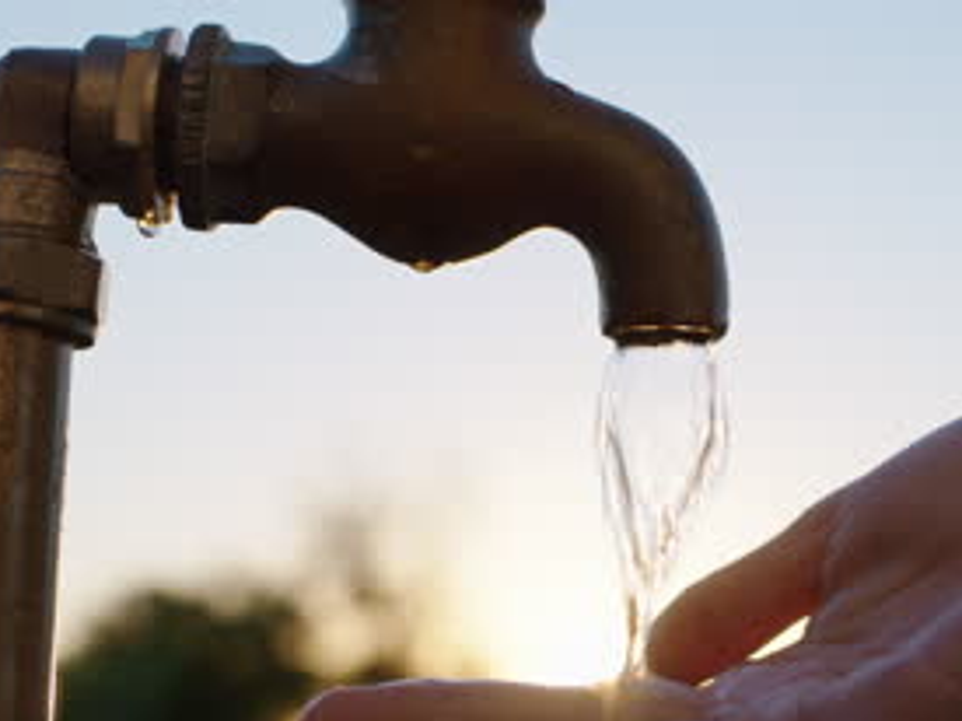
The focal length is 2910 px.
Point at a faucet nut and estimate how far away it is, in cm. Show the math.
Pixel: (124, 120)
Edges: (124, 40), (124, 211)
Span in pixels = 211 - 40 = 171 px
Actual span ≈ 2.9 cm
Distance = focal length × actual span / span in pixels = 2910 × 2.9 / 171 = 49.4 cm
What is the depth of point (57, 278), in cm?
49.0
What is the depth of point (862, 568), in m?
0.564
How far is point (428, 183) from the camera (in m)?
0.498
